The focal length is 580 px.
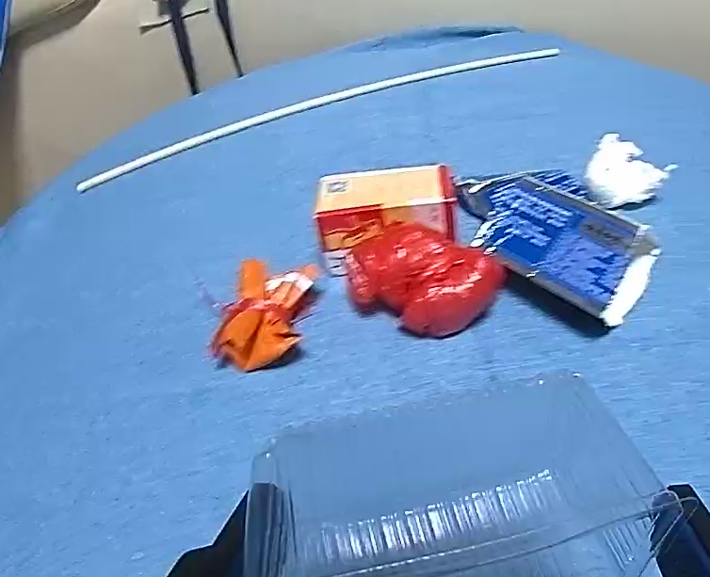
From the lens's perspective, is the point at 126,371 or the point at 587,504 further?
the point at 126,371

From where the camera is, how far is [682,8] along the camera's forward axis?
2.002ft

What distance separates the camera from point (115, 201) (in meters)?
0.47

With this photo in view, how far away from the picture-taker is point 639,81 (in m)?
0.56

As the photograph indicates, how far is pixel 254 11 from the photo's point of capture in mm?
693

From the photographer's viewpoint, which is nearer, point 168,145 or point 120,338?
point 120,338

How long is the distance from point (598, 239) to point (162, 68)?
675 mm

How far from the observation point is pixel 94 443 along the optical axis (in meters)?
0.28

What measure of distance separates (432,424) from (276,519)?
3.7cm

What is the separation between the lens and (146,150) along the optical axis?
542 mm

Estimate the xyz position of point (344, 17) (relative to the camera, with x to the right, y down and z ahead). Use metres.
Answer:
(-0.026, -0.349, 0.690)

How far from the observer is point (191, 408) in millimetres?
288

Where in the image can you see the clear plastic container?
(459, 523)

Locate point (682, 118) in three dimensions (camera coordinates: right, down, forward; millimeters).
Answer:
(311, -175, 483)

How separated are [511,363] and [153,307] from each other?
0.22 meters

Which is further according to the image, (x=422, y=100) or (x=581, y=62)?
(x=581, y=62)

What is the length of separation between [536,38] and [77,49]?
2.079ft

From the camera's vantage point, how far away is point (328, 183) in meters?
0.35
